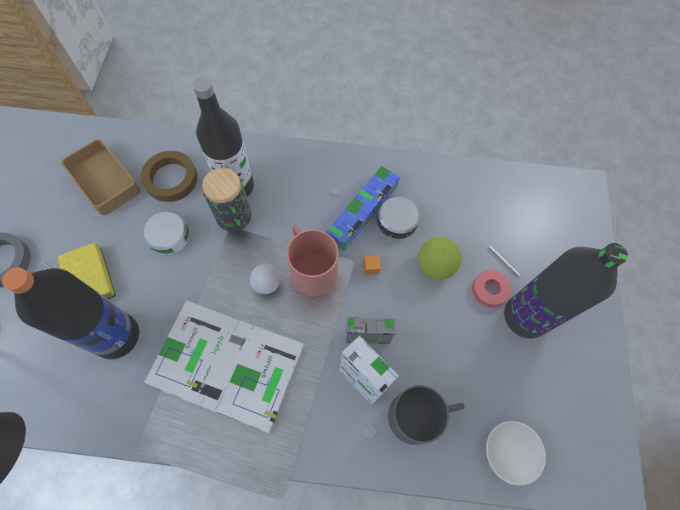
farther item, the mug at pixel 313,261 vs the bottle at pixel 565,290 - the mug
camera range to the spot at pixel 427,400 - 856 millimetres
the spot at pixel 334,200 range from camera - 1014 millimetres
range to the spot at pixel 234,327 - 882 millimetres
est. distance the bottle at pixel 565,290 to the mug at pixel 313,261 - 460 millimetres
